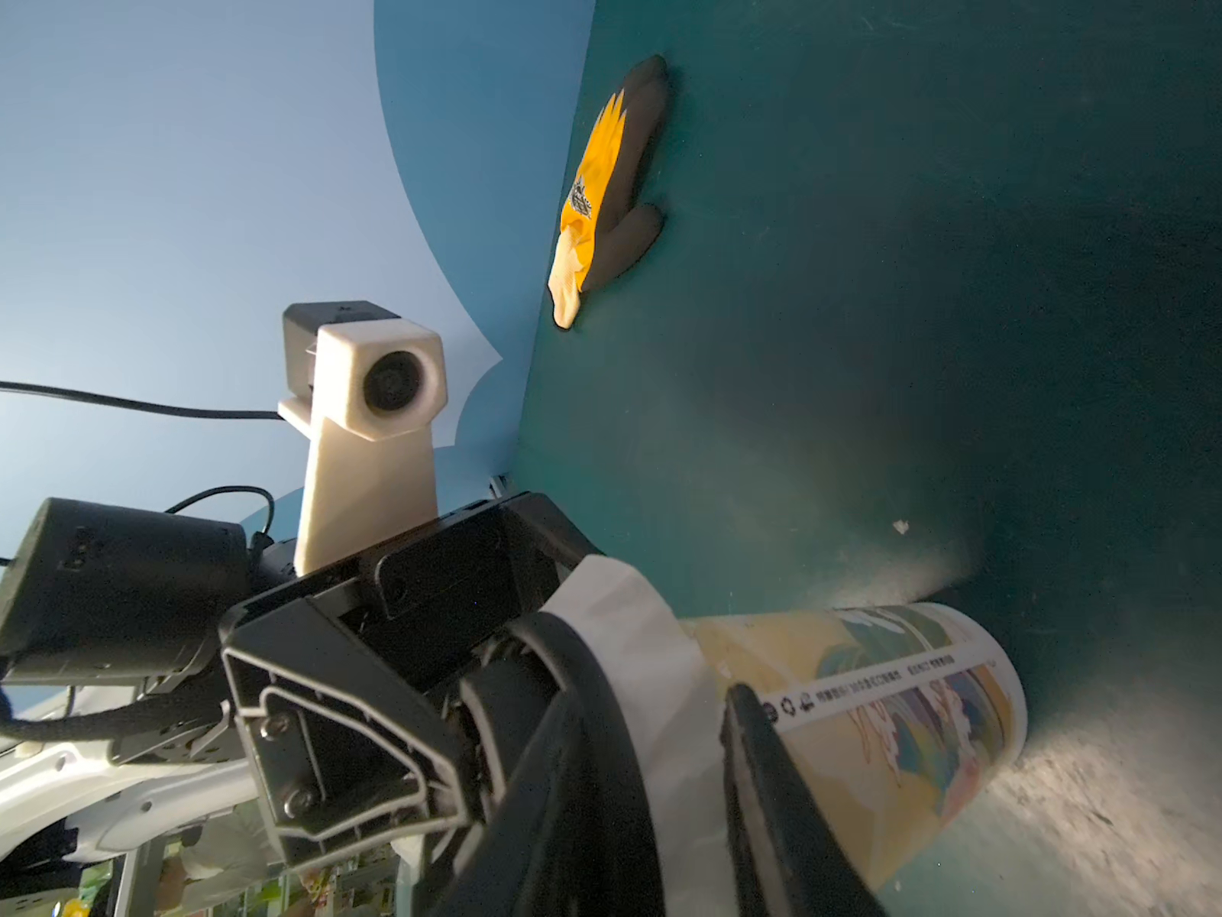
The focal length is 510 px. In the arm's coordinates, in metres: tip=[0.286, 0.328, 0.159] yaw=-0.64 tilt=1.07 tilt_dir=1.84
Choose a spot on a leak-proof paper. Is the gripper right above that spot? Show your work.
Leak-proof paper: pixel (639, 636)
Going straight down, the gripper lands at: (806, 700)
Offset right in the picture ≈ -0.009 m
Offset up in the picture ≈ 0.017 m
Picture right, in the arm's axes = (cos(yaw), sin(yaw)) = (cos(-0.64), sin(-0.64)) = (0.802, -0.597)
Picture up, in the arm's axes = (-sin(yaw), cos(yaw)) = (0.597, 0.802)
Move = offset right × picture right + offset up × picture up = -0.009 × (0.802, -0.597) + 0.017 × (0.597, 0.802) = (0.003, 0.019) m
Target = tip + move = (0.286, 0.328) + (0.003, 0.019) = (0.289, 0.347) m
Length of the move = √(0.003² + 0.019²) = 0.019 m
Lined up (within 0.02 m)? 0.019 < 0.02, so yes
